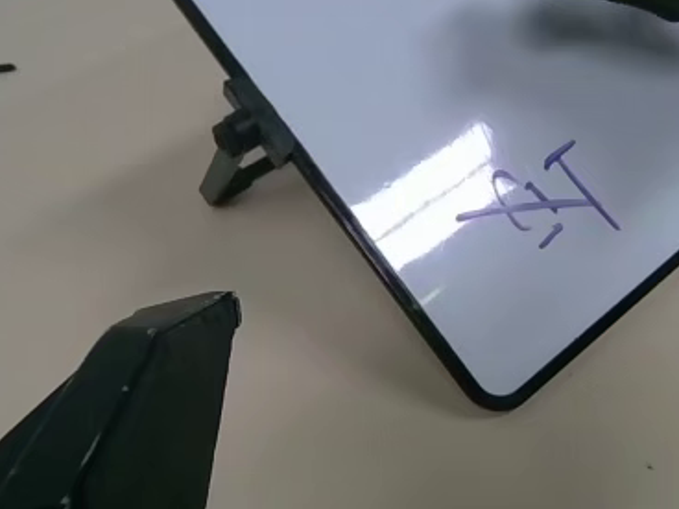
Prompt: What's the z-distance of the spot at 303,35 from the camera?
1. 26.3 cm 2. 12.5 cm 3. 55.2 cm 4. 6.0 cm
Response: 1

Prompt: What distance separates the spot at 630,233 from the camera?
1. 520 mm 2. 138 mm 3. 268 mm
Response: 3

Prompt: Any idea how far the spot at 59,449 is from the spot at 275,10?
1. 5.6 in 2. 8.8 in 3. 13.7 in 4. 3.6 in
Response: 2

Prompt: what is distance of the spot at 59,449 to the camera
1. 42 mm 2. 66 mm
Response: 2

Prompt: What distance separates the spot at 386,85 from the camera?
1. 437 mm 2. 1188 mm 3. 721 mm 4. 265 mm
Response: 4

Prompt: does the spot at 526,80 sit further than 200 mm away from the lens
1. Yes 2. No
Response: 1

